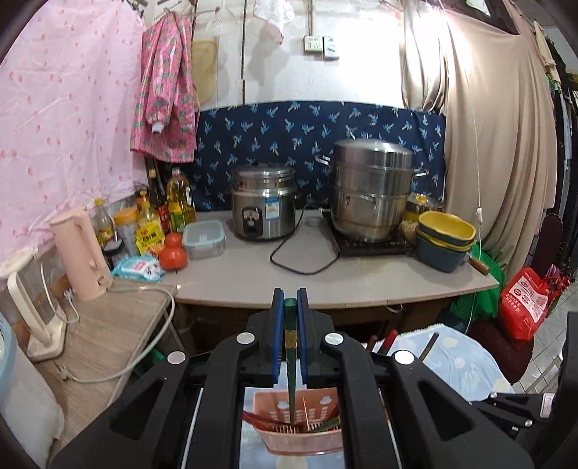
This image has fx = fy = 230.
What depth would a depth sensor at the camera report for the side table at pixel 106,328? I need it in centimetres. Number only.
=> 36.2
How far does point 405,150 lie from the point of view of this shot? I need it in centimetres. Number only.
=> 59.9
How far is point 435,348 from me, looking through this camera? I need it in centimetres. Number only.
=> 38.2
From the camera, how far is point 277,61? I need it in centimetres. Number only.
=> 85.0
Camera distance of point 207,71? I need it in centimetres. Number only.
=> 85.0
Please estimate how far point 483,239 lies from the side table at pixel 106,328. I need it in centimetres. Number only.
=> 162.4
